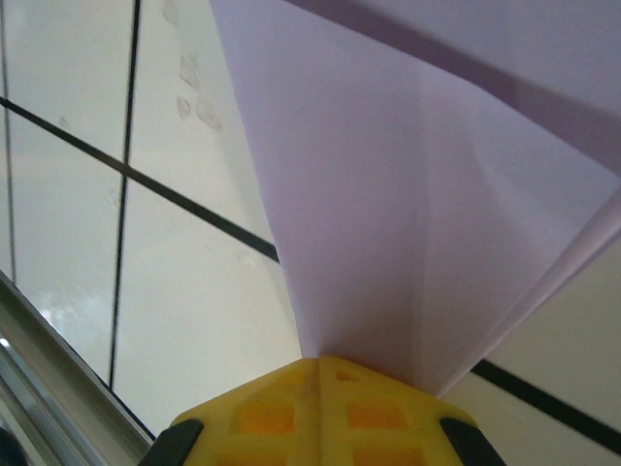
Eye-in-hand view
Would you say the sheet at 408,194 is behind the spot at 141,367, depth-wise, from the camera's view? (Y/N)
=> N
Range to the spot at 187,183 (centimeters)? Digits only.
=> 11.3
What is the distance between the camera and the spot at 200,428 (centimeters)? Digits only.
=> 6.2
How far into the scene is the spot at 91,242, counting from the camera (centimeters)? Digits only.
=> 15.4
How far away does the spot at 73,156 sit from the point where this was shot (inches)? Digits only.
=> 5.9
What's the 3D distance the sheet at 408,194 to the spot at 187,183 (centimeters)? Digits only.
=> 6.8
